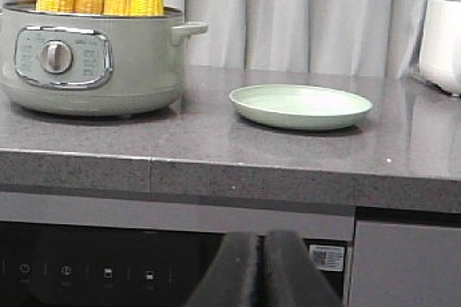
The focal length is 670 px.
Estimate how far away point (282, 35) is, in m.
1.327
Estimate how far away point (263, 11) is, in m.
1.331
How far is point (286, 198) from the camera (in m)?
0.725
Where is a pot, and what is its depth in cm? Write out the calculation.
Location: (67, 63)
Edges: (0, 55), (183, 65)
Span in the image = sqrt((183 - 0)**2 + (65 - 55)**2) = 183 px
Real span ~ 22.9 cm
Depth = focal length * real span / span in the image = 670 * 22.9 / 183 = 83.8 cm
